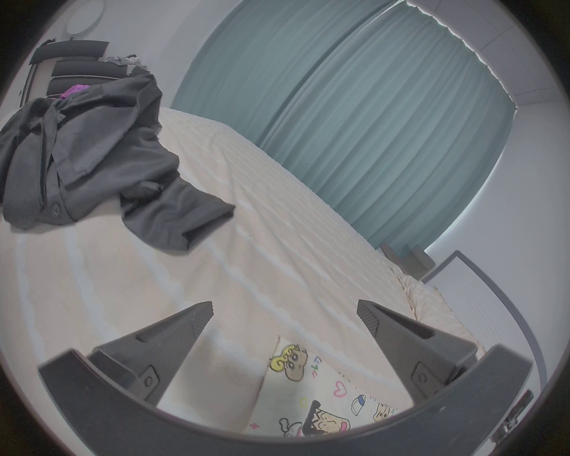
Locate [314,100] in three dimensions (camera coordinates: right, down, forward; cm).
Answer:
(24.5, -102.5, 100.4)

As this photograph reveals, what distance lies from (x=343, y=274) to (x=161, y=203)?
1.354 ft

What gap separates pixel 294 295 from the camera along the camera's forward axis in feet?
0.730

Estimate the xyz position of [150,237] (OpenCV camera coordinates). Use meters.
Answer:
(-0.154, 0.011, 0.143)

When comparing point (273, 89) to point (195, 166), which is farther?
point (273, 89)

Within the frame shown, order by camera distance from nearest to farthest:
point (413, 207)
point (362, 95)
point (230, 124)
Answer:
point (362, 95)
point (413, 207)
point (230, 124)

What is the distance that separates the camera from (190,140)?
41.2 cm

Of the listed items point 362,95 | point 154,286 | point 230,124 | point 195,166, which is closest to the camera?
point 154,286

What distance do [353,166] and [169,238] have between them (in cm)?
126.5

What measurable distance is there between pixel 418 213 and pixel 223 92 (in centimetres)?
220.9

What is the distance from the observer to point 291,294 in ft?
0.723

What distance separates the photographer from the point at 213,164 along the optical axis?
37.6 centimetres

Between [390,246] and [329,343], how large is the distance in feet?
4.641

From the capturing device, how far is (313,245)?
39.4 centimetres

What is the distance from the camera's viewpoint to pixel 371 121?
93.2 centimetres

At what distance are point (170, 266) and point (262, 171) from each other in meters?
0.544

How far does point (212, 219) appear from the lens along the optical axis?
0.671 feet

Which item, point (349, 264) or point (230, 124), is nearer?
point (349, 264)

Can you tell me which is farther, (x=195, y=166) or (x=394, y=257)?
(x=394, y=257)

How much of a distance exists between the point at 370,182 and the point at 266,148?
2.992 feet

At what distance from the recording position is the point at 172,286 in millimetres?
129

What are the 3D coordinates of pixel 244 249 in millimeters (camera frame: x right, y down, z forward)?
(-61, 34, 233)

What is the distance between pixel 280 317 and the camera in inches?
7.06
